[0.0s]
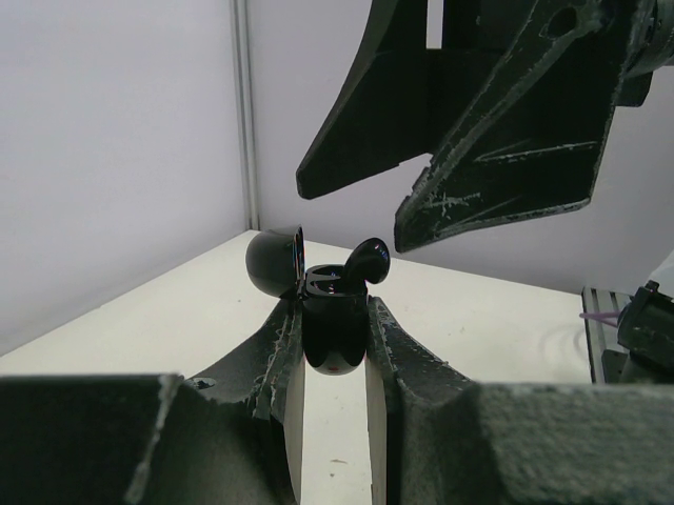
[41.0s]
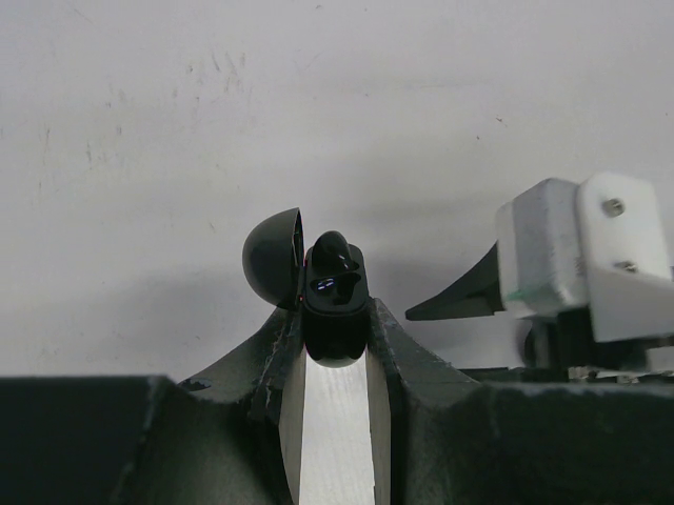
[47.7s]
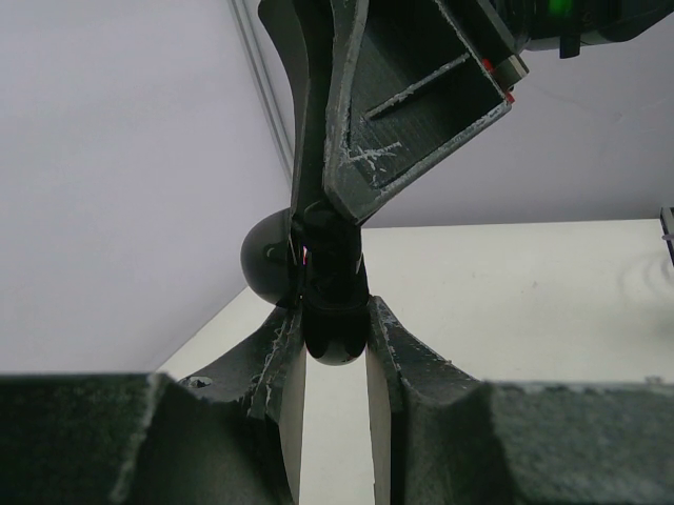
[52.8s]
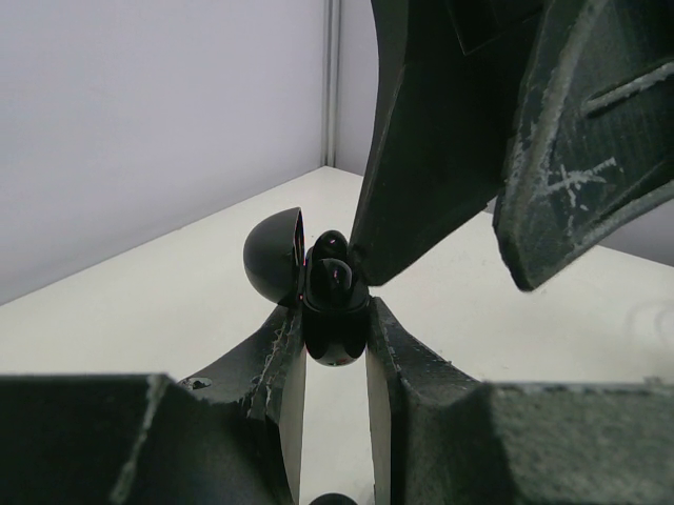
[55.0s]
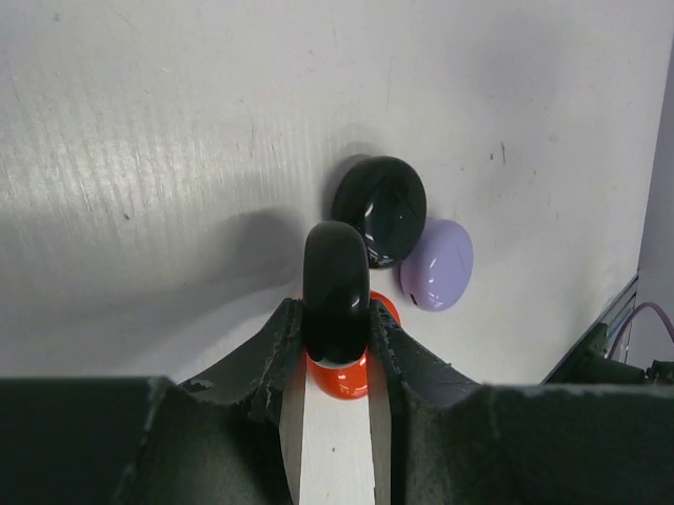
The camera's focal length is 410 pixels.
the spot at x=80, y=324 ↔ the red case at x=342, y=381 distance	9.7 cm
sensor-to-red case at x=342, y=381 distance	16.9 cm
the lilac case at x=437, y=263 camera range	20.2 cm
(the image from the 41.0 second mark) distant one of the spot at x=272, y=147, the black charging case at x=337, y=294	the spot at x=272, y=147
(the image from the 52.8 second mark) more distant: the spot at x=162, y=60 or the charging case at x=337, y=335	the spot at x=162, y=60
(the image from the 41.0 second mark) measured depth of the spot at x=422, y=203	31.5 cm
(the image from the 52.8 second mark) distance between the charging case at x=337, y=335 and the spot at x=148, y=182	60.9 cm
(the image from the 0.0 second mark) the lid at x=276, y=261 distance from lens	12.2 cm
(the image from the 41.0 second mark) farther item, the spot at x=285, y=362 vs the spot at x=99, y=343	the spot at x=99, y=343
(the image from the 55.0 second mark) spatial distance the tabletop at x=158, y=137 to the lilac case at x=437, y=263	13.6 cm
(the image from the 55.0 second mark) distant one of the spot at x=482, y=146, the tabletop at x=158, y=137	the spot at x=482, y=146
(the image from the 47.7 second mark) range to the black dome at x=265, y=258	12.1 cm
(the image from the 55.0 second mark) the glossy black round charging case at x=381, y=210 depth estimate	16.4 cm
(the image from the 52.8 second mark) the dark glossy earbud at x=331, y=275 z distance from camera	12.3 cm
